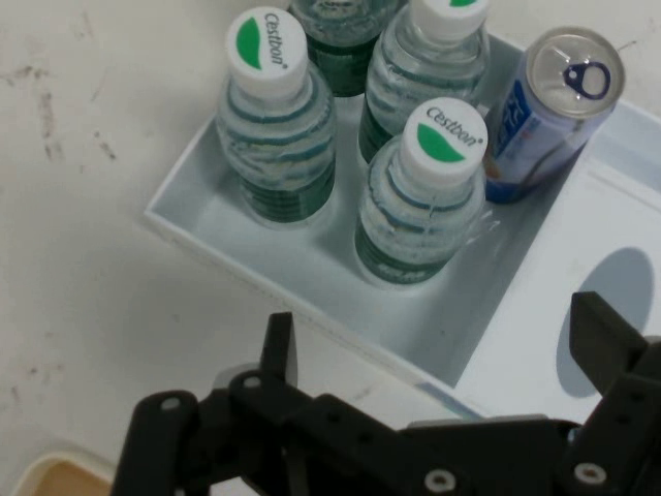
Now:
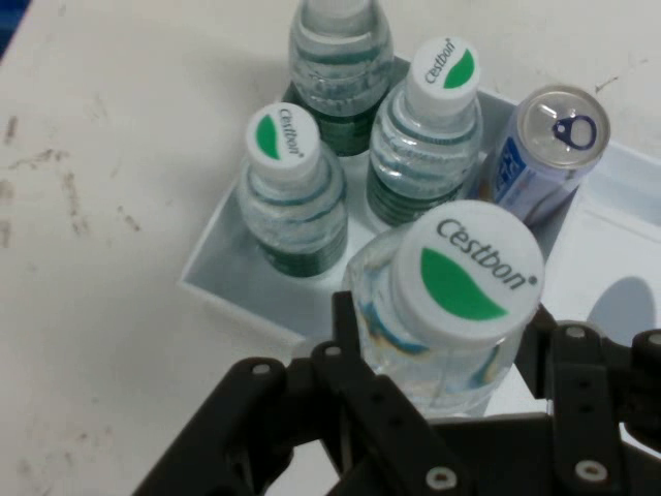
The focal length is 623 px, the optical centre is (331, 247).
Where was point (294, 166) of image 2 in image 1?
[277, 78]
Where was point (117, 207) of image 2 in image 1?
[93, 132]
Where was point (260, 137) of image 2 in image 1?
[242, 43]
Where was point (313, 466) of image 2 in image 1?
hidden
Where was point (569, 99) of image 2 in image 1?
[584, 44]
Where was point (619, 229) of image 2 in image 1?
[623, 195]
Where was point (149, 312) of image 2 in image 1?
[118, 246]
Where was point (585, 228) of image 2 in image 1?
[587, 191]
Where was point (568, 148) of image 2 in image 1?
[578, 96]
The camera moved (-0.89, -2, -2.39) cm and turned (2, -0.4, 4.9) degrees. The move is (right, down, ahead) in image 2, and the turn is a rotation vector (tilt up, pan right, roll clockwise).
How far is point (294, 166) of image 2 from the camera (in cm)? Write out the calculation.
In image 1: (277, 78)
Lens distortion: small
Corrected for the turn = (277, 78) rotated by (-2, 0.4, -4.9) degrees = (269, 106)
Shift in y = 106 − 166 = -60 px
Pixels from centre = 106 − 247 = -141 px
Depth = (focal length × move down − pixels from centre × move ahead) ÷ shift = (623 × (-2) − (-141) × (-2.39)) ÷ (-60) = (-1246 − 336.99) ÷ (-60) = -1582.99 ÷ (-60) = 26.4 cm
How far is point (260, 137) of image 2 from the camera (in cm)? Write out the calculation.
In image 1: (242, 43)
Lens distortion: small
Corrected for the turn = (242, 43) rotated by (-2, 0.4, -4.9) degrees = (231, 75)
Shift in y = 75 − 137 = -62 px
Pixels from centre = 75 − 247 = -172 px
Depth = (focal length × move down − pixels from centre × move ahead) ÷ shift = (623 × (-2) − (-172) × (-2.39)) ÷ (-62) = (-1246 − 411.08) ÷ (-62) = -1657.08 ÷ (-62) = 26.7 cm
